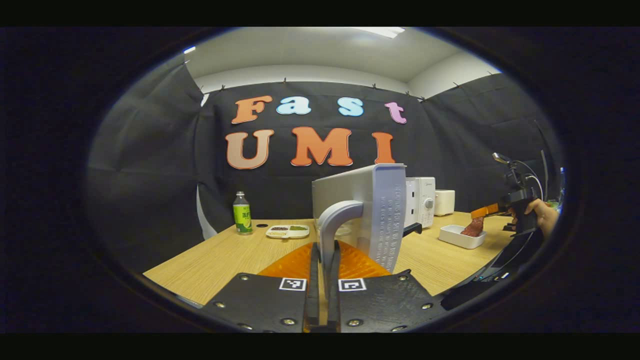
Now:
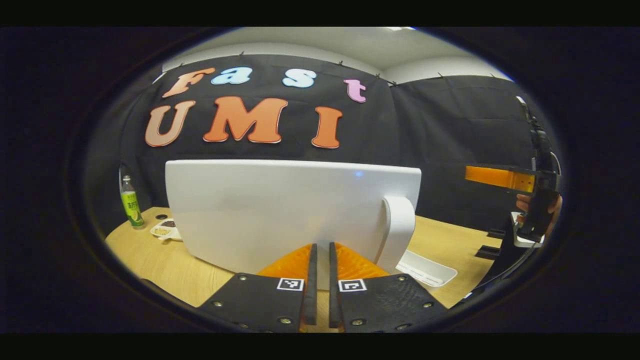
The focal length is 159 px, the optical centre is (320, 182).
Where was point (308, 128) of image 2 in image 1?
[370, 151]
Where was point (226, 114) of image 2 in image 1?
[306, 143]
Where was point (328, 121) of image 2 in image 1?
[384, 143]
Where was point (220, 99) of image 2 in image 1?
[296, 129]
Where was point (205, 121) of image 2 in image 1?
[289, 148]
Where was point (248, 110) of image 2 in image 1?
[322, 139]
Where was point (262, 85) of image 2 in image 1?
[324, 116]
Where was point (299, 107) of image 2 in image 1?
[360, 134]
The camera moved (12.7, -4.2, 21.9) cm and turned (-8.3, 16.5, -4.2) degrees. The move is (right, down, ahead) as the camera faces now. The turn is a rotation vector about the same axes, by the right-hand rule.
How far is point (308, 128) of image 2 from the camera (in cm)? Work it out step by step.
Match in image 1: (370, 151)
Lens distortion: too large to triangulate
Depth by eye ~ 79.1 cm
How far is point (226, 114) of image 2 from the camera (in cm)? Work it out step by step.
Match in image 1: (306, 143)
Lens distortion: too large to triangulate
Depth by eye ~ 60.2 cm
